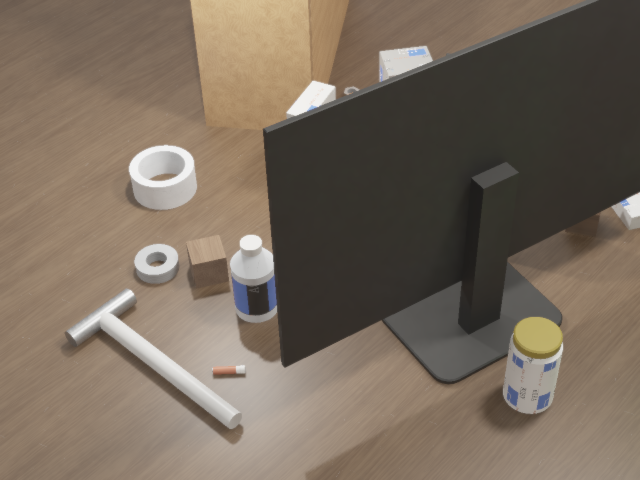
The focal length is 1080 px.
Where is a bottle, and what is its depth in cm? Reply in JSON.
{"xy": [253, 281], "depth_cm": 149.1}
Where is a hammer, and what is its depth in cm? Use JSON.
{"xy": [150, 355], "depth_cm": 147.9}
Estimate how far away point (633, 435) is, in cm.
139.2
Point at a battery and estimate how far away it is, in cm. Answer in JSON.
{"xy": [228, 370], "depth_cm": 147.6}
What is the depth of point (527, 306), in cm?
154.5
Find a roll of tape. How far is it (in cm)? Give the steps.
Pixel: (159, 271)
Endpoints: (136, 267), (178, 259)
Size in pixels = √((178 - 136)² + (267 - 259)²) = 43 px
Real size ≈ 6.3 cm
Distance from the camera = focal length · real size / size in pixels = 1080 · 6.3 / 43 = 158.2 cm
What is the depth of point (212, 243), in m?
1.60
